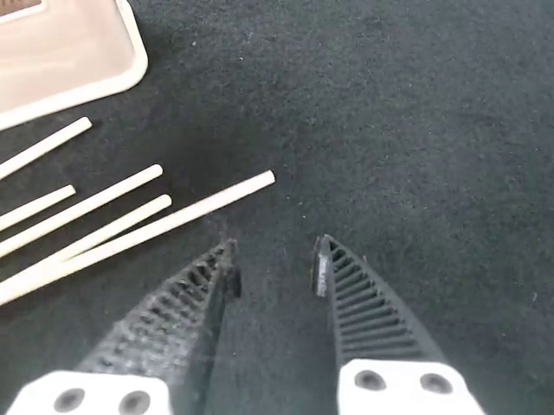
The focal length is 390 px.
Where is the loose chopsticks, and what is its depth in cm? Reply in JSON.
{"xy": [126, 222], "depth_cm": 18.5}
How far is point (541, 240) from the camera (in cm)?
17.4
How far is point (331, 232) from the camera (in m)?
0.180
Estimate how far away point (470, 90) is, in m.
0.204
